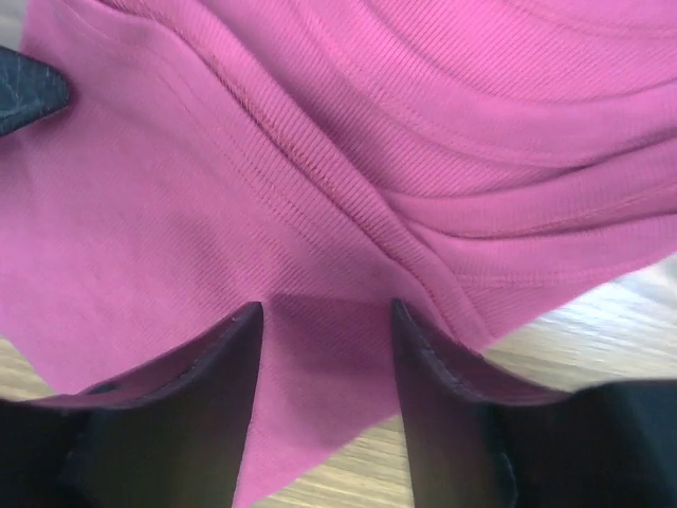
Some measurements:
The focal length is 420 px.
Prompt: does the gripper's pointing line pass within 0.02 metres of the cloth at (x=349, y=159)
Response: no

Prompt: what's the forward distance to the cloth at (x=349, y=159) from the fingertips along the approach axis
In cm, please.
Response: About 4.1 centimetres.

